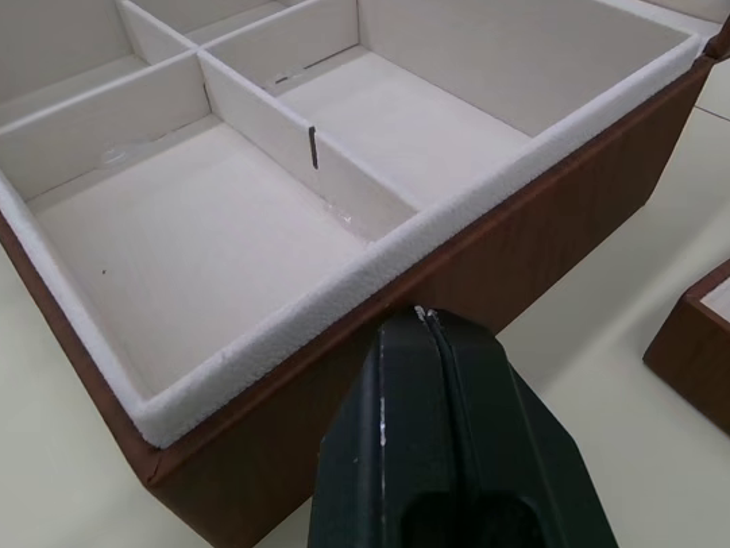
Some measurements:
> How far back from the lens is the spot at pixel column 402, row 238, in mm? Just the number.
94
> How far is the spot at pixel column 594, row 78 located from the spot at pixel column 348, row 319, in mm? Just the number.
126
> Does the spot at pixel column 217, row 491 lie farther from the camera than the spot at pixel column 594, row 78?
No
> Depth to the spot at pixel column 657, row 130, please. (Unit: mm) Just the number.
140
> I want to know how far the spot at pixel column 325, row 105 is from the camera. (Unit: mm) Just the number.
214
